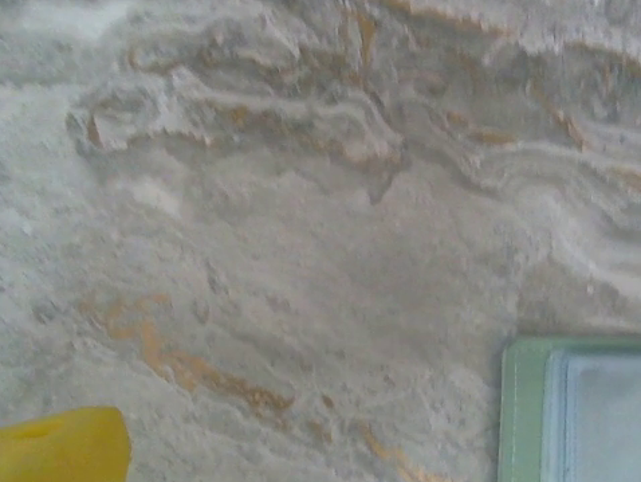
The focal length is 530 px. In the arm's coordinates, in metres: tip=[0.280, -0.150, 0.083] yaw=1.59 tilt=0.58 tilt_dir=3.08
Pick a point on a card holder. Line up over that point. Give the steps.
Card holder: at (526, 454)
Going straight down, the gripper lands at: (377, 383)
Offset right in the picture ≈ 0.046 m
Offset up in the picture ≈ -0.022 m
Picture right, in the arm's axes = (cos(yaw), sin(yaw)) = (cos(1.59), sin(1.59)) = (-0.019, 1.000)
Picture up, in the arm's axes = (-sin(yaw), cos(yaw)) = (-1.000, -0.019)
Move = offset right * picture right + offset up * picture up = 0.046 * (-0.019, 1.000) + (-0.022) * (-1.000, -0.019) = (0.021, 0.046) m
New position = tip + move = (0.280, -0.150) + (0.021, 0.046) = (0.301, -0.104) m
Distance to move = sqrt(0.021^2 + 0.046^2) = 0.051 m
Lined up before moving (within 0.02 m)? 0.051 >= 0.02, so no
